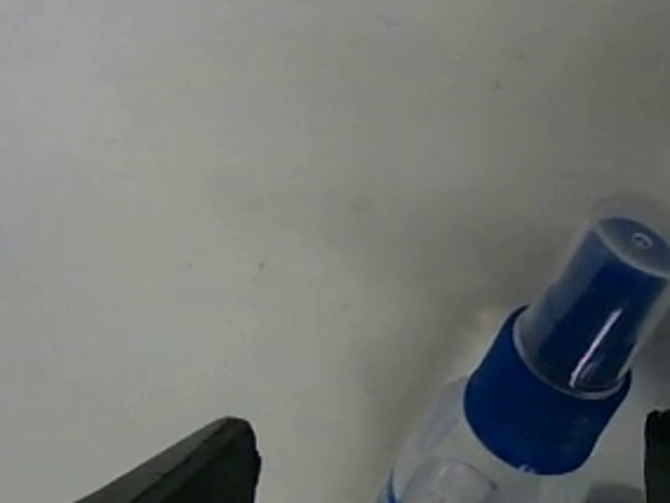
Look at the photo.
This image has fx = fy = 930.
How far is it from the lil spray bottle seen at (490,494) over to point (78,403)? No need to be exact. Write 'skip' for anything that's not in the picture. Answer: 15 centimetres
Calculate the distance from point (168,111) to point (285,447). No need to be exact. Answer: 8 centimetres
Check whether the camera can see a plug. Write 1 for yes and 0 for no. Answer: 0
